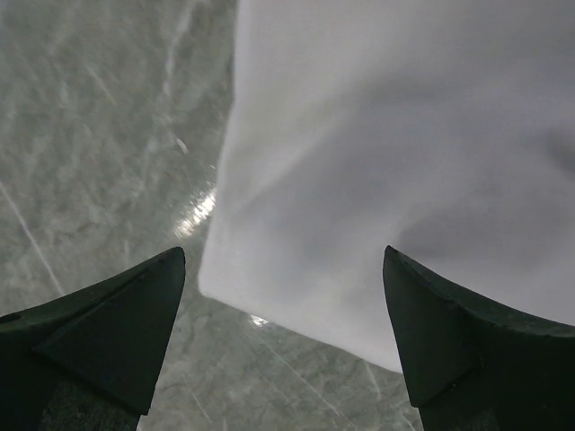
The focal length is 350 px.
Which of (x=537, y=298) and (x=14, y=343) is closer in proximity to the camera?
(x=14, y=343)

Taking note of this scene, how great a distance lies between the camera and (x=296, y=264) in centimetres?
20.9

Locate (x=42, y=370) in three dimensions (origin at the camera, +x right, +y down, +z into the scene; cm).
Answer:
(-4.8, 3.0, 6.7)

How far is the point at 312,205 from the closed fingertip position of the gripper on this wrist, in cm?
5.1

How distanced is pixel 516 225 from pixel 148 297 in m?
0.161

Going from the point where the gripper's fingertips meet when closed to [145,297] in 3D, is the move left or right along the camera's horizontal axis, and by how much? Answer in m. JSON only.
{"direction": "left", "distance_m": 0.042}

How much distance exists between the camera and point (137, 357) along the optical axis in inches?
4.15

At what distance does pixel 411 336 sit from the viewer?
4.44 inches

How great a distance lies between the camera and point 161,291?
124 mm

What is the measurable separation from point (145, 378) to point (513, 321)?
10.5 centimetres

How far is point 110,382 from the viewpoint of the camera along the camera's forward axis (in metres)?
0.091

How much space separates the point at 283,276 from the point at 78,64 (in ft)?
0.578

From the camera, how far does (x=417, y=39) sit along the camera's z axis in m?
0.151

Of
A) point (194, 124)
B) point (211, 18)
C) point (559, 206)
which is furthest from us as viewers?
point (194, 124)

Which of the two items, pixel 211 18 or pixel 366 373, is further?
pixel 366 373

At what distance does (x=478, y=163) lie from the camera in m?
0.161

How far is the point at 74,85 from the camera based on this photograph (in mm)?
213

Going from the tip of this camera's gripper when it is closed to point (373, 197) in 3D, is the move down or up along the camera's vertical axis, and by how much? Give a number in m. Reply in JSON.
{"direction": "up", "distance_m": 0.027}

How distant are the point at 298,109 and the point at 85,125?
0.140 metres

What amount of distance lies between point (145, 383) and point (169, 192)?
13.1 cm

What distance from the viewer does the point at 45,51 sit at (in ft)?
0.693

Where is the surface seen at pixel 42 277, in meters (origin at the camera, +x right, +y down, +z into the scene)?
(-0.198, 0.050, 0.274)

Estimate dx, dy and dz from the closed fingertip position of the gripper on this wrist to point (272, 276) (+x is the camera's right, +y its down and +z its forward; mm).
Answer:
(-8, 20, 68)

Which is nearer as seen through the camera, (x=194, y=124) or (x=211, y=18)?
(x=211, y=18)

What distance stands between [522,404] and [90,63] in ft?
0.813

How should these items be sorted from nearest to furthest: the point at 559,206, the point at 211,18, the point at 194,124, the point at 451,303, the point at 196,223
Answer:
the point at 451,303, the point at 559,206, the point at 211,18, the point at 194,124, the point at 196,223

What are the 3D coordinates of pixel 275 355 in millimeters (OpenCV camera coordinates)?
(-13, 95, 237)
